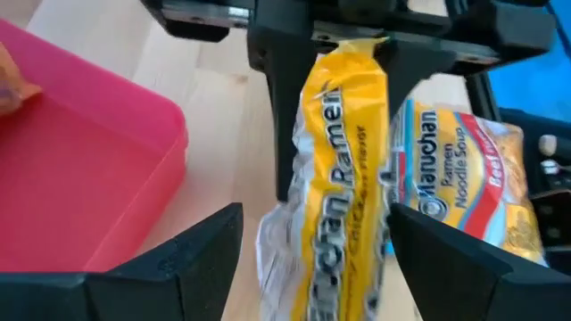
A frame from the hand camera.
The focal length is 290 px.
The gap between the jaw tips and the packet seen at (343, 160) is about 1.0 inches.
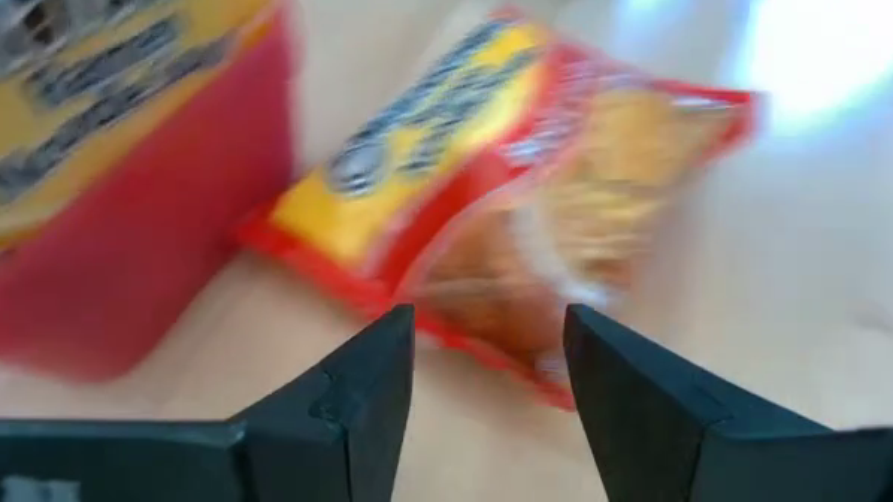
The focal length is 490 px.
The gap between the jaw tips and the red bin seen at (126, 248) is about 3.5 inches.
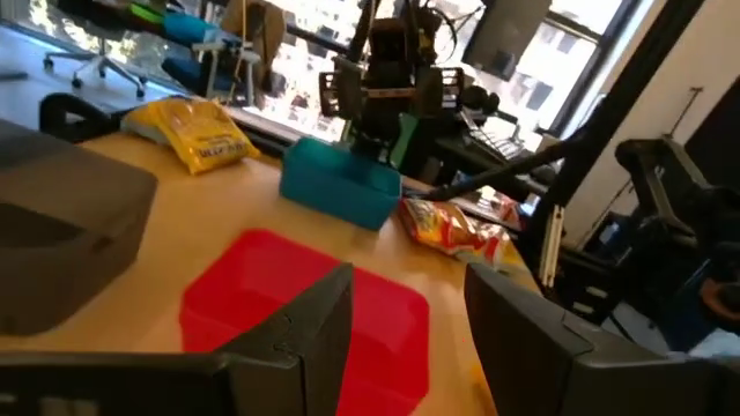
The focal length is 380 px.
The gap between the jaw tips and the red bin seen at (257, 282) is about 10.9 inches.
